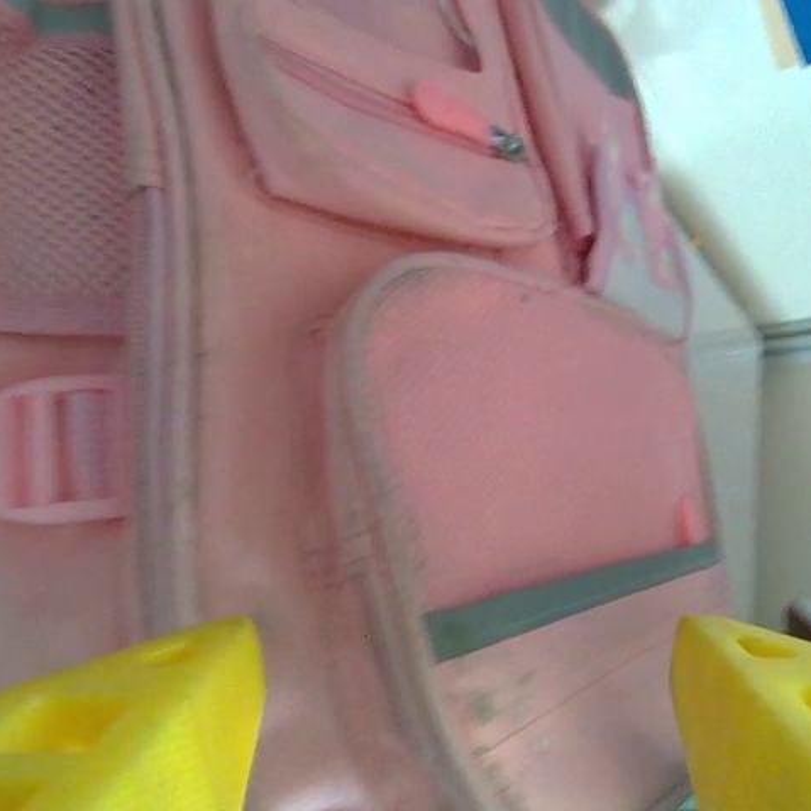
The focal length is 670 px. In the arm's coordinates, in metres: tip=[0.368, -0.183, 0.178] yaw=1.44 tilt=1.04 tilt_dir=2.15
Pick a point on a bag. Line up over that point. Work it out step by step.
Bag: at (303, 295)
Going straight down, the gripper lands at: (291, 623)
Gap right in the image ≈ 0.012 m
Gap up in the image ≈ 0.066 m
Image right, in the arm's axes = (cos(yaw), sin(yaw)) = (cos(1.44), sin(1.44)) = (0.130, 0.991)
Image up, in the arm's axes = (-sin(yaw), cos(yaw)) = (-0.991, 0.130)
Move = gap right × image right + gap up × image up = 0.012 × (0.130, 0.991) + 0.066 × (-0.991, 0.130) = (-0.064, 0.020) m
New position = tip + move = (0.368, -0.183) + (-0.064, 0.020) = (0.304, -0.163) m
Length of the move = √((-0.064)² + 0.020²) = 0.067 m
Already lined up (within 0.02 m)? 0.067 ≥ 0.02, so no
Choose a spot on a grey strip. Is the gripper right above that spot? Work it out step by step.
Grey strip: at (468, 628)
Going straight down, the gripper lands at: (291, 623)
Gap right in the image ≈ 0.041 m
Gap up in the image ≈ -0.007 m
Image right, in the arm's axes = (cos(yaw), sin(yaw)) = (cos(1.44), sin(1.44)) = (0.130, 0.991)
Image up, in the arm's axes = (-sin(yaw), cos(yaw)) = (-0.991, 0.130)
Move = gap right × image right + gap up × image up = 0.041 × (0.130, 0.991) + (-0.007) × (-0.991, 0.130) = (0.012, 0.040) m
New position = tip + move = (0.368, -0.183) + (0.012, 0.040) = (0.380, -0.143) m
Length of the move = √(0.012² + 0.040²) = 0.042 m
Lined up (within 0.02 m)? 0.042 ≥ 0.02, so no
